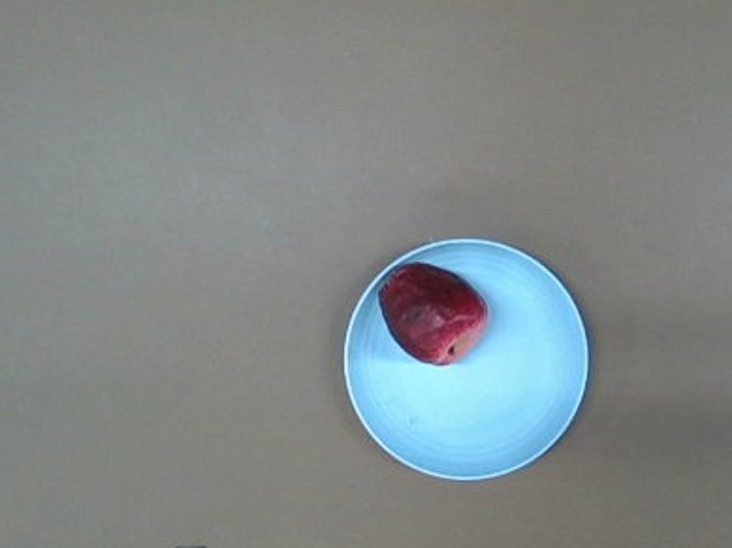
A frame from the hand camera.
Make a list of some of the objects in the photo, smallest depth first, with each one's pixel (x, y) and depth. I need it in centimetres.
red apple: [433, 313], 54.6 cm
light blue plate: [493, 413], 62.1 cm

